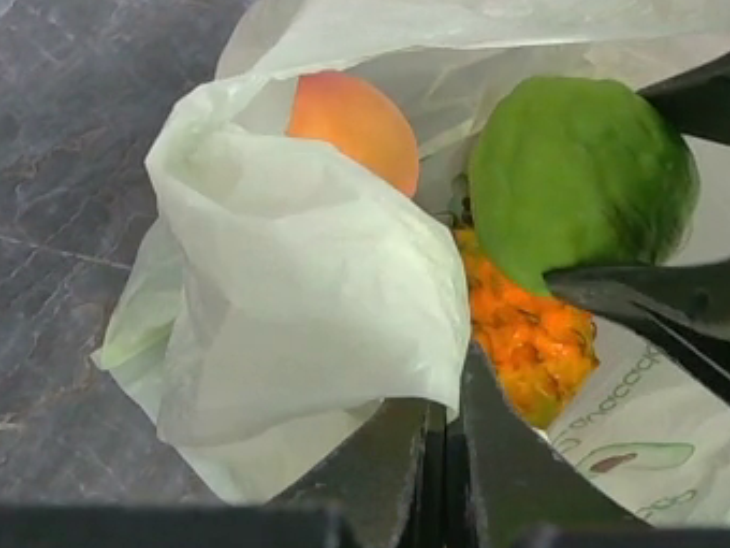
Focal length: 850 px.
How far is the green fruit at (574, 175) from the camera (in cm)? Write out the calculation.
Real size ~ 7.0 cm
Endpoints: (471, 204), (686, 145)
Apparent size = sqrt((686 - 471)**2 + (204 - 145)**2) = 223 px
Distance from the camera = focal length * real size / apparent size = 850 * 7.0 / 223 = 26.7 cm
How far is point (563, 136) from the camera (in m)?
0.253
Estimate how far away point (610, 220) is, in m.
0.251
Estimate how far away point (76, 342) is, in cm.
36.8
